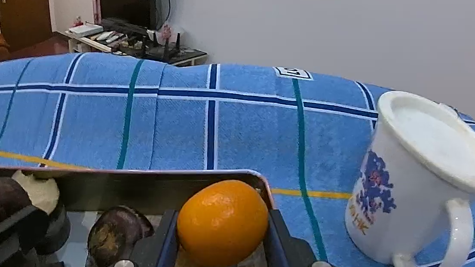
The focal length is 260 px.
If the arm picks up objects in order from the right of the image to the left, which does it grab first, the orange at x=222, y=222 or the white mug? Return JSON.

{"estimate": "the white mug"}

When the orange at x=222, y=222 and the white mug are slid together sideways, which edge of the white mug makes contact, right or left? Return JSON.

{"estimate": "left"}

